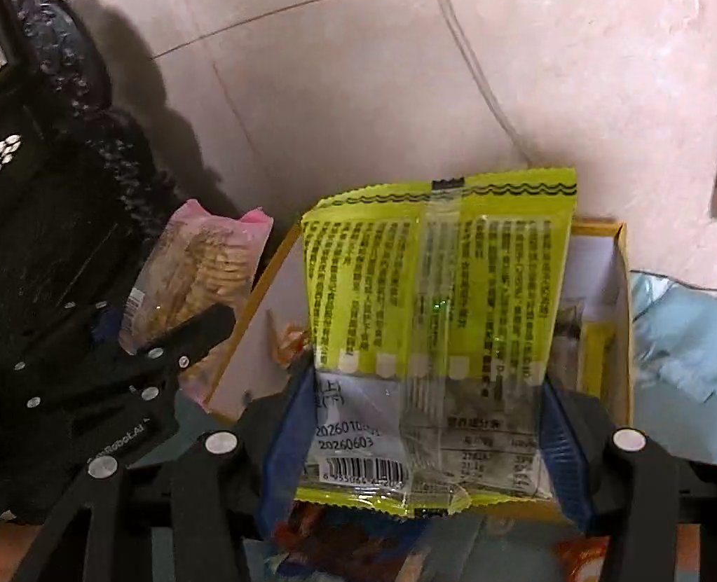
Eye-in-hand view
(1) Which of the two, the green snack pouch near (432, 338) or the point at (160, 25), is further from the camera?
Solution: point at (160, 25)
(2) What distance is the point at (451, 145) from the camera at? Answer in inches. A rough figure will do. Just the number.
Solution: 14
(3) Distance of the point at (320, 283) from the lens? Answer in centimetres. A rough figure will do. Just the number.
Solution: 11
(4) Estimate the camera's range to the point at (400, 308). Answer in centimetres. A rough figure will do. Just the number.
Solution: 10
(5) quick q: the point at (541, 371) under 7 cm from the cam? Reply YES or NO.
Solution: NO
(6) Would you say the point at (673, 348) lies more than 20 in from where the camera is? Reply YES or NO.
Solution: NO
